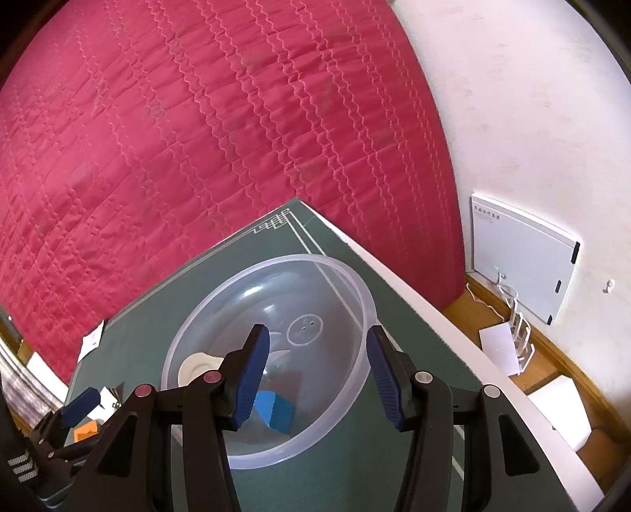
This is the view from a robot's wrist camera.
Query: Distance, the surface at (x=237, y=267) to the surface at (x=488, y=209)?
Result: 72.6 cm.
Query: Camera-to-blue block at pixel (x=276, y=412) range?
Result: 14.6 cm.
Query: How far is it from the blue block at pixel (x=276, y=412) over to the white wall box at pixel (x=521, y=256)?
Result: 77.1 cm.
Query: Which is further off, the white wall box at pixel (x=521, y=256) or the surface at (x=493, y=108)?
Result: The white wall box at pixel (x=521, y=256).
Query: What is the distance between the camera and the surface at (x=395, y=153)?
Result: 56.2 cm.
